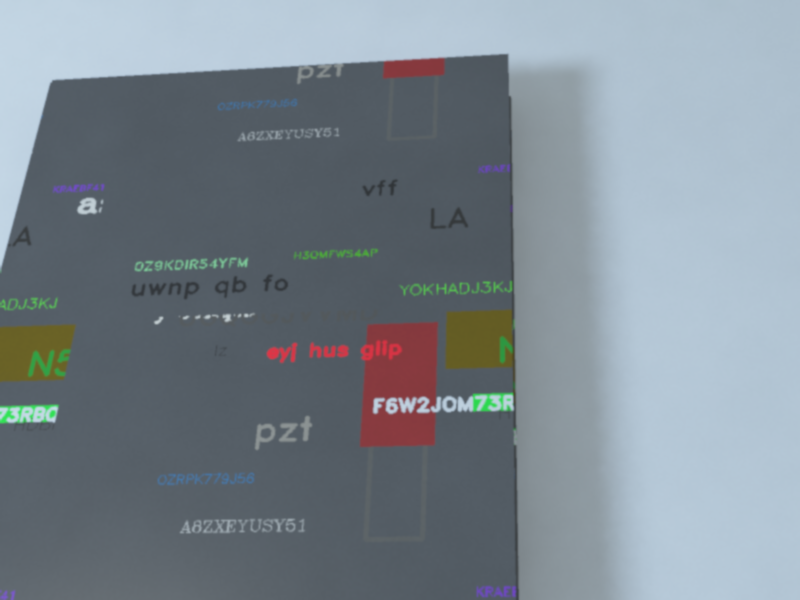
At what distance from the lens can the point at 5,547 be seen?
0.296 meters

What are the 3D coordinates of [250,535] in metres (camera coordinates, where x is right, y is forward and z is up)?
(-0.034, 0.291, -0.054)

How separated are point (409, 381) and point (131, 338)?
0.242 feet

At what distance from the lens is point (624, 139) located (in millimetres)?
368

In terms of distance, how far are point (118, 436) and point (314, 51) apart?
15.2cm

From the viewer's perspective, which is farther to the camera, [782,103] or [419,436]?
[782,103]

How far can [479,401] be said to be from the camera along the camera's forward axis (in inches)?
11.94

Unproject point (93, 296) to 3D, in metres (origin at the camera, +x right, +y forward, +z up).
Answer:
(-0.081, 0.335, 0.001)

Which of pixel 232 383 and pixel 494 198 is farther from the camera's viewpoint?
pixel 494 198

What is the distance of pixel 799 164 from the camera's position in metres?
0.356

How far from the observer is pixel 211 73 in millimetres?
377

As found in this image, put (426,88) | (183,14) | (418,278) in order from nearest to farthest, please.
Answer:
(418,278) → (426,88) → (183,14)

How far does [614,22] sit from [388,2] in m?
0.073

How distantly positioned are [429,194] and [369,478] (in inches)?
3.35

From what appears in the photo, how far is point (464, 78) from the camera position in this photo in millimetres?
364

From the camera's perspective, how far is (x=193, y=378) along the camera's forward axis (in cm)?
31.7

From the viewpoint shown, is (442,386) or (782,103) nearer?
(442,386)

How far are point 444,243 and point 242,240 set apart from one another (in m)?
0.054

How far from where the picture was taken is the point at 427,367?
310mm

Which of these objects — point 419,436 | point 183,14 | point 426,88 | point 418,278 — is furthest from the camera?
point 183,14

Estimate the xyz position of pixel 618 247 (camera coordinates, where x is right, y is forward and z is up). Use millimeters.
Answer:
(60, 347, 14)

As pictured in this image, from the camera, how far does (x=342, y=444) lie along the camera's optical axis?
0.988ft

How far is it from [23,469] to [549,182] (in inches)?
6.41
